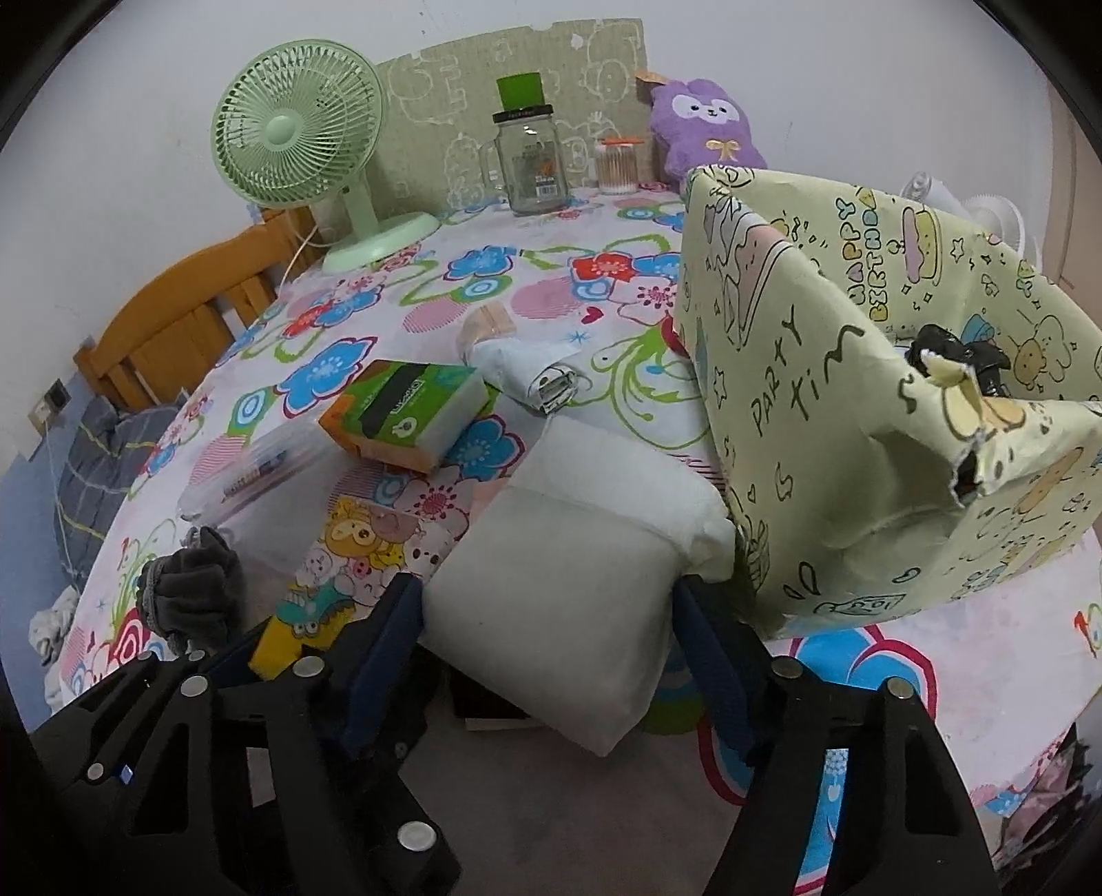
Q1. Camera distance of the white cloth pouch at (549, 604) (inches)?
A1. It's about 4.1 in away.

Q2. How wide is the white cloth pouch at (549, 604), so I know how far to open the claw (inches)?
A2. That'd be about 2.4 in.

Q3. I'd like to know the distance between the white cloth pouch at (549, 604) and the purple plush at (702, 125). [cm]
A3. The distance is about 56.1 cm.

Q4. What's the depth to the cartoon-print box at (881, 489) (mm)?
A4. That's 51 mm.

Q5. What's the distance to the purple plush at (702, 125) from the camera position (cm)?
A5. About 36.5 cm from the camera.

